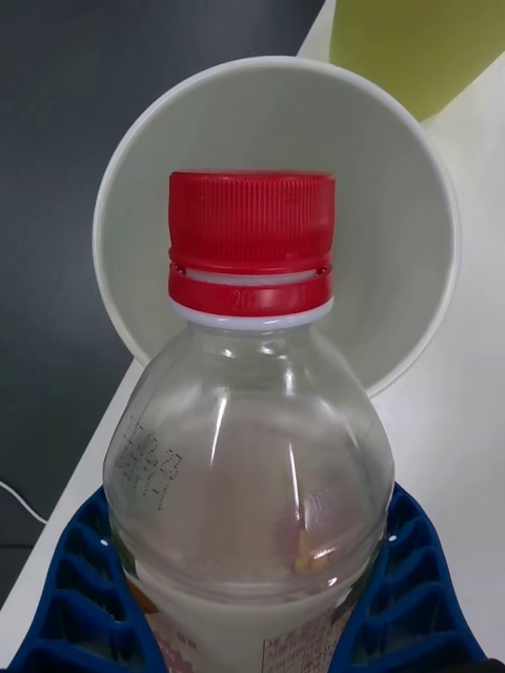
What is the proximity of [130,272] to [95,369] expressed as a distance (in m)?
1.040

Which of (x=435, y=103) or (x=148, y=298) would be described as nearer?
(x=148, y=298)

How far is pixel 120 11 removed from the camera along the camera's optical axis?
1206 millimetres

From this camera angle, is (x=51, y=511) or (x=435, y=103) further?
(x=51, y=511)

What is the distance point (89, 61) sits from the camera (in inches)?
47.73

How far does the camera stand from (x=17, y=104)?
4.024 feet

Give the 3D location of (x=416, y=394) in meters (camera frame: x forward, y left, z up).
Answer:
(0.458, -0.184, -0.063)

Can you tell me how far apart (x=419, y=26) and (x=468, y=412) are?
0.371 meters

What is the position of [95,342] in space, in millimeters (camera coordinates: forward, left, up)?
(1219, 460, -11)

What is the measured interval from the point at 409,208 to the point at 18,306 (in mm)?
1256

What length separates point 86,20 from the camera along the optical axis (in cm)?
121.3

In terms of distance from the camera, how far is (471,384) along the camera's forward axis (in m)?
0.460

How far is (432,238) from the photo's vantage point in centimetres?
24.6

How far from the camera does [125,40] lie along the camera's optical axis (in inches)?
47.44

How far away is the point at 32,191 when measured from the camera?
4.024 feet

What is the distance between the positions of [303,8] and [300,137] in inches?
46.62

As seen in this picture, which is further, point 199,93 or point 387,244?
point 387,244
